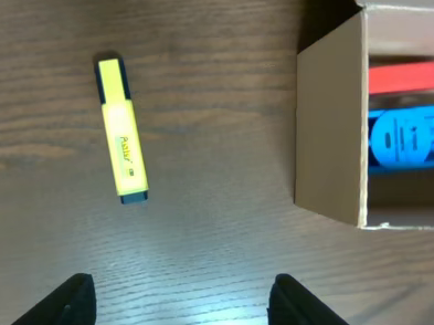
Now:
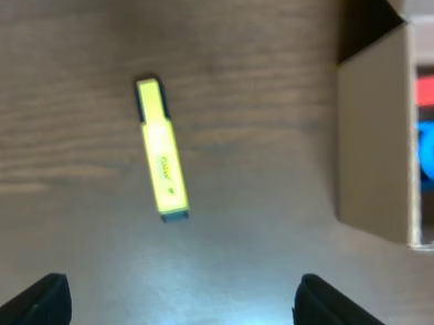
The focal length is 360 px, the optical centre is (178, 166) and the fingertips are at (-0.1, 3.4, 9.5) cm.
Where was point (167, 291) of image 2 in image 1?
[125, 273]
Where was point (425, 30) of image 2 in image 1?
[380, 19]
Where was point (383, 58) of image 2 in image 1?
[340, 44]
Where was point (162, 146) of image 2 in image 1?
[122, 127]
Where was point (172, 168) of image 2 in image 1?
[132, 150]
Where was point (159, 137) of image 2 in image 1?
[119, 118]
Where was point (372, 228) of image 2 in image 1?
[324, 209]
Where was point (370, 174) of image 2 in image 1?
[324, 158]
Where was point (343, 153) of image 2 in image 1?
[301, 137]
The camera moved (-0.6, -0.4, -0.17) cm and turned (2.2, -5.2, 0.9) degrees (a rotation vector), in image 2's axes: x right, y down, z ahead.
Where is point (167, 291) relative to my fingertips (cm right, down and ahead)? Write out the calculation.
In image 1: (125, 273)
Lens distortion: small
Corrected for the turn = (125, 273) rotated by (-2.2, 5.2, -0.9) degrees = (159, 288)
Parallax in x = 159 - 167 = -8 px, too small to triangulate
Depth by eye ≈ 30.9 cm
Right of the camera = (x - centre x) · depth / focal length = (167 - 178) · 30.9 / 360 = -0.9 cm
Down from the camera = (y - centre y) · depth / focal length = (291 - 166) · 30.9 / 360 = 10.7 cm
From the fingertips = (right, down, depth) - fingertips = (-0.9, 10.7, 30.9) - (-0.1, 3.4, 9.5) = (-0.8, 7.3, 21.4) cm
Is that point where the fingertips would close? no
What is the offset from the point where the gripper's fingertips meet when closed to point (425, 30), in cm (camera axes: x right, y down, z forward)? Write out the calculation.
In image 1: (380, 19)
Lens distortion: small
Corrected for the turn = (380, 19) rotated by (-2.2, 5.2, -0.9) degrees = (419, 24)
Parallax in x = 419 - 425 = -6 px, too small to triangulate
Depth by eye ≈ 22.2 cm
Right of the camera ≈ 15.5 cm
Down from the camera ≈ -8.5 cm
From the fingertips = (right, down, depth) - fingertips = (15.5, -8.5, 22.2) - (-0.1, 3.4, 9.5) = (15.6, -11.9, 12.7) cm
Is that point where the fingertips would close? no
